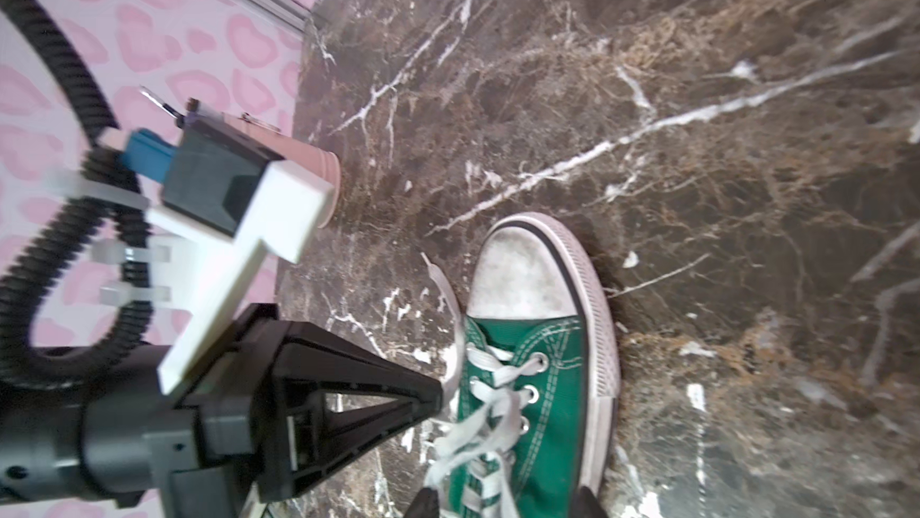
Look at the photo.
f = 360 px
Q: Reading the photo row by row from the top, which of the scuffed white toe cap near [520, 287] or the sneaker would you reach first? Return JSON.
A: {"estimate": "the scuffed white toe cap"}
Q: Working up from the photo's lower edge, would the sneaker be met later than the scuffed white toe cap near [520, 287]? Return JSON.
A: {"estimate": "no"}
